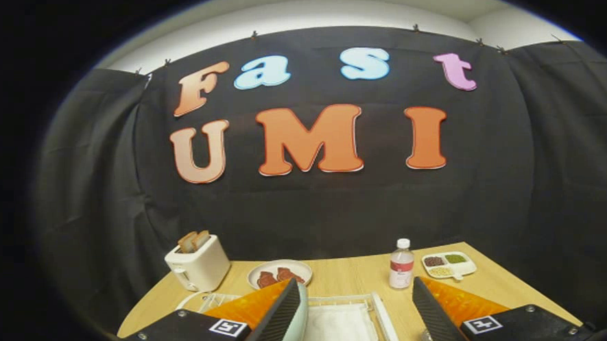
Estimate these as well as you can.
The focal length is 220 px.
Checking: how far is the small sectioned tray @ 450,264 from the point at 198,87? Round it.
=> 1.21 meters.
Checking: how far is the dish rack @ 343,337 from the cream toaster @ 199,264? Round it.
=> 0.44 meters.
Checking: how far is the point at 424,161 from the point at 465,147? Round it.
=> 0.19 meters.
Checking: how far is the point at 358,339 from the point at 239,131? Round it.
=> 0.81 meters.
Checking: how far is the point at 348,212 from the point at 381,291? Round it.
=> 0.35 meters.
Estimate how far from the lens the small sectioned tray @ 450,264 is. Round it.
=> 0.52 meters.
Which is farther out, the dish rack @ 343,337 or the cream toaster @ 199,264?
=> The cream toaster.
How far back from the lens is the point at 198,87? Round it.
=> 0.82 meters.
